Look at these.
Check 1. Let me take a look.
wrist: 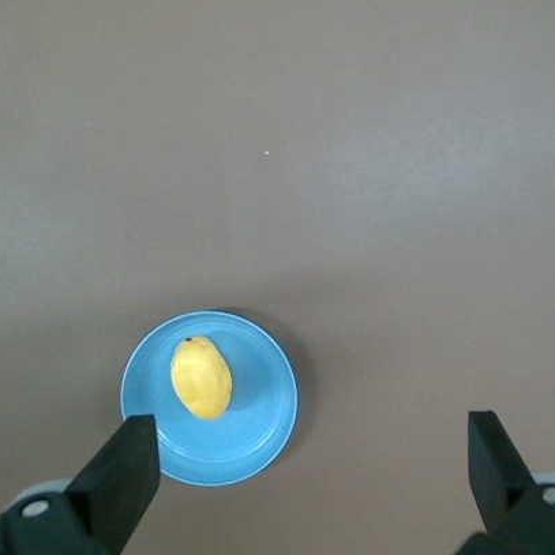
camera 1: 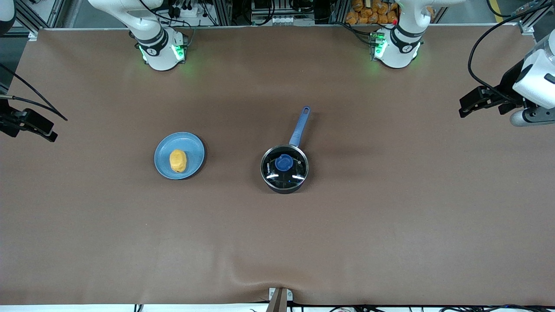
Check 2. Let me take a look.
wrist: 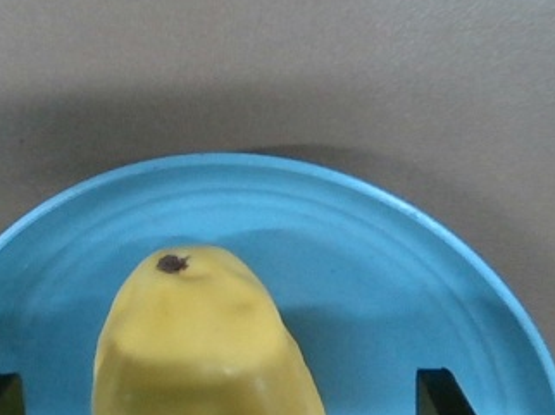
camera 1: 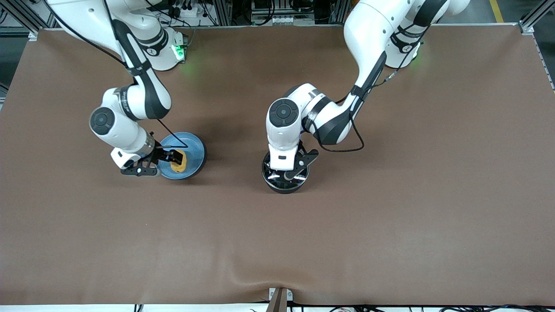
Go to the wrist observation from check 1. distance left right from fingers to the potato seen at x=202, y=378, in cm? Left by 14.1 centimeters.
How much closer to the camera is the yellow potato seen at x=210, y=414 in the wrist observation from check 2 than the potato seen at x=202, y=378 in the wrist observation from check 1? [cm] 40.3 centimeters.
